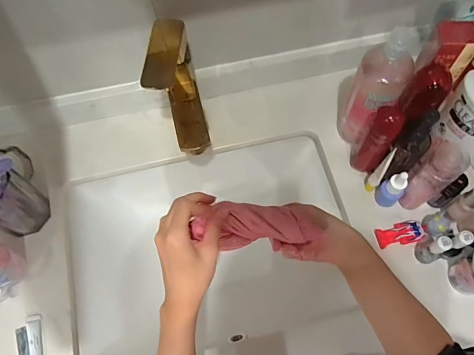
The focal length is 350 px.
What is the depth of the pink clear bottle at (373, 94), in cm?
49.7
